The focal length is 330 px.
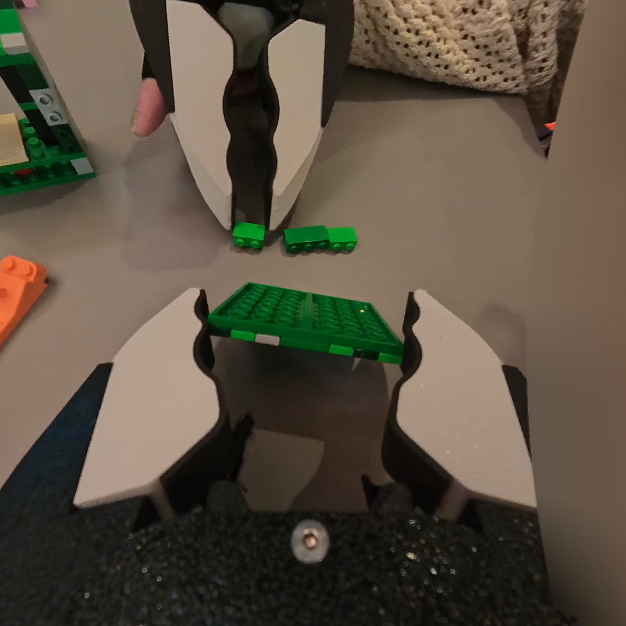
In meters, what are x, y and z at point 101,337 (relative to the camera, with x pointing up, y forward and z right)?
(-0.011, 0.146, -0.095)

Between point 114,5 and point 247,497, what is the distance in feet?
1.17

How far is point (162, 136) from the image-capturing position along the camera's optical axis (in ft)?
0.66

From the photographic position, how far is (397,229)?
0.666ft

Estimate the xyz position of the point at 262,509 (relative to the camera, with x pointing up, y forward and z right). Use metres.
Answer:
(-0.077, 0.130, -0.020)

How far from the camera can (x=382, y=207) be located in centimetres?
20.8

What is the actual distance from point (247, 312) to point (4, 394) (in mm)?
107

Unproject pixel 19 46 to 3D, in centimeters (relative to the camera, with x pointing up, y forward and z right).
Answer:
(10.2, 12.3, -11.2)

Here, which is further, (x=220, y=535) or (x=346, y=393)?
(x=346, y=393)

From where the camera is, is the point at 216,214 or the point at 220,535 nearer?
the point at 220,535

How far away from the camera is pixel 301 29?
0.479 ft

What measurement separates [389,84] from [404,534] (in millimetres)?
310

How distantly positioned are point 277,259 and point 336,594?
0.500 ft

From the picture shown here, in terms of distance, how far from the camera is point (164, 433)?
69mm

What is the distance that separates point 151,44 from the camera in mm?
133

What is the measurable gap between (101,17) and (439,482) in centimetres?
35.7

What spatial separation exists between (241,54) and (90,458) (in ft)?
0.63

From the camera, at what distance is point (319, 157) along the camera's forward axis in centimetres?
21.8

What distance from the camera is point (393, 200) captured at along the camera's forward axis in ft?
0.70

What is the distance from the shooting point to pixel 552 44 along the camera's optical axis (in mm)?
252

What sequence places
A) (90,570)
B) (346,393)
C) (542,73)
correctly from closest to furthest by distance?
(90,570), (346,393), (542,73)

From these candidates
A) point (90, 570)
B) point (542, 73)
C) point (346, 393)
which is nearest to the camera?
point (90, 570)
